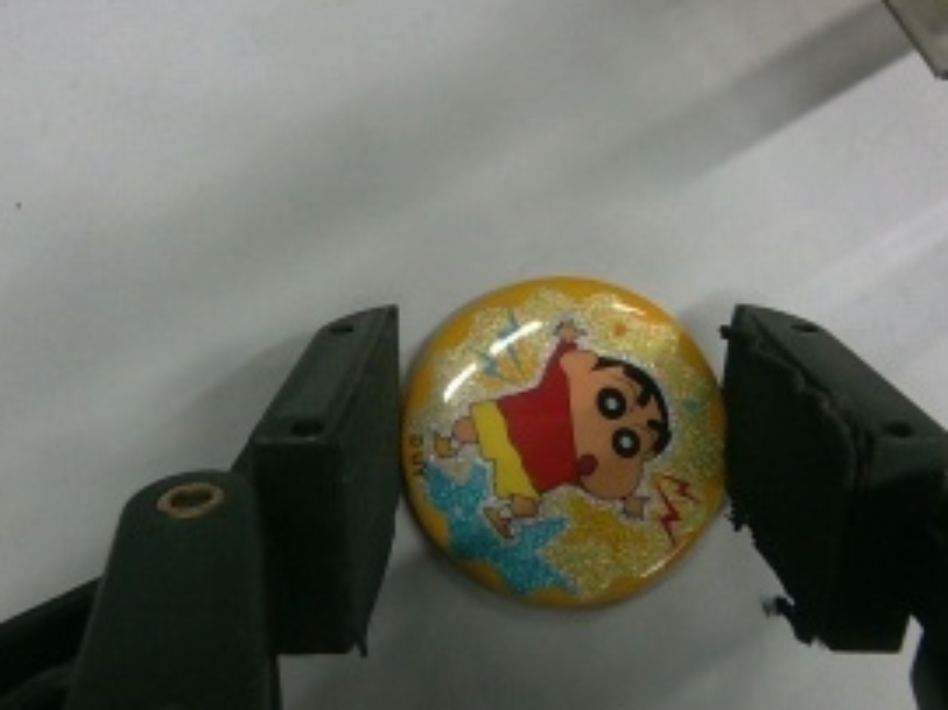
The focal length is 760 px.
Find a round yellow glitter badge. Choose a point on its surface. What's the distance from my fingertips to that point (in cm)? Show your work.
Where the fingertips would meet: at (557, 393), depth ≈ 11.4 cm
Round yellow glitter badge: at (561, 438), depth ≈ 9.0 cm
Forward = object depth - fingertip depth = 9.0 - 11.4 = -2.4 cm
Right of the fingertips ≈ -0.2 cm
Down from the fingertips ≈ 0.4 cm
Straight-line distance = √(forward² + right² + down²) = √((-2.4)² + (-0.2)² + 0.4²) = 2.4 cm
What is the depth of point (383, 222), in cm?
11.3
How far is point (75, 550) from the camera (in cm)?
10.2
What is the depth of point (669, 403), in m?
0.091
